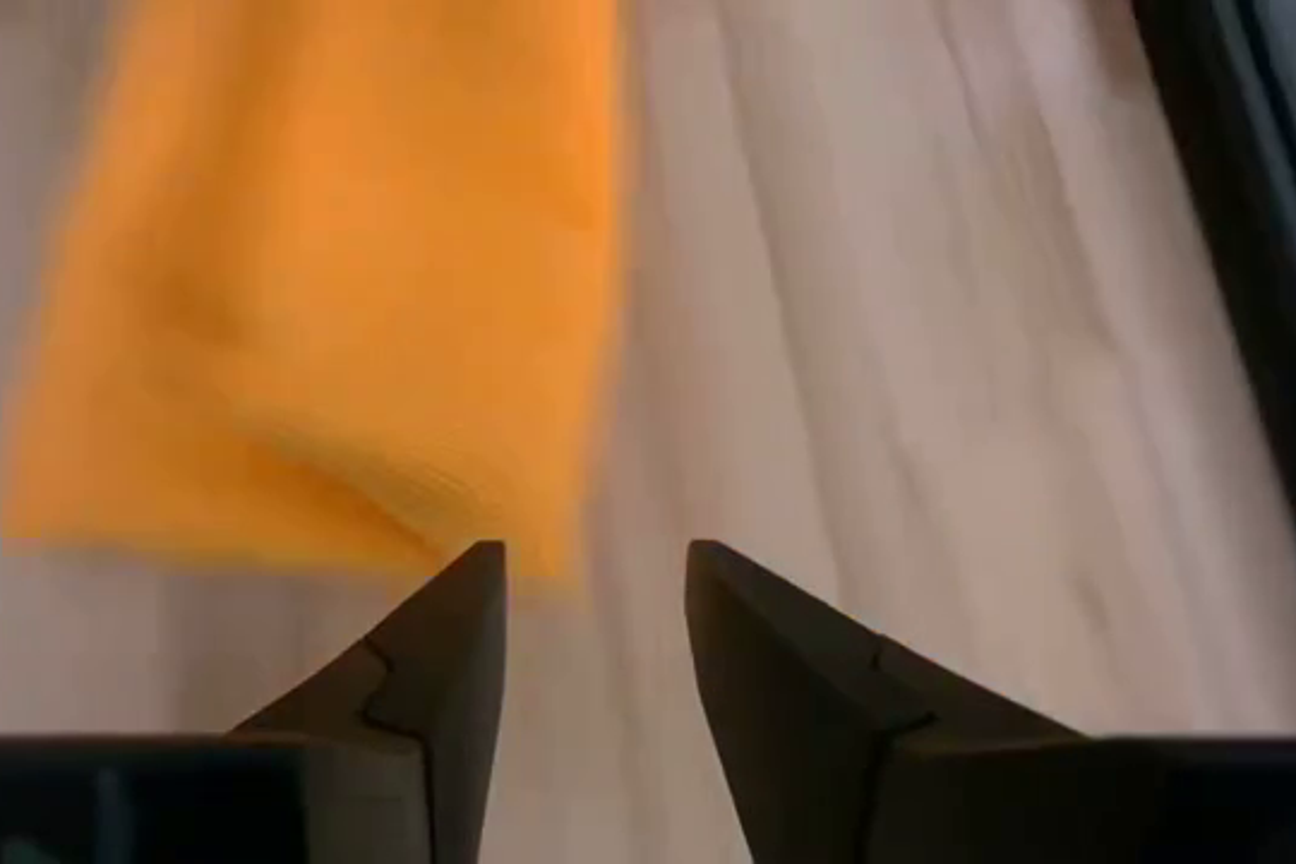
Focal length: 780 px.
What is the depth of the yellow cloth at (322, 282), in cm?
17.1
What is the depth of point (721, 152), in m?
0.20
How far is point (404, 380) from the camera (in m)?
0.17
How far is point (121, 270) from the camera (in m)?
0.17
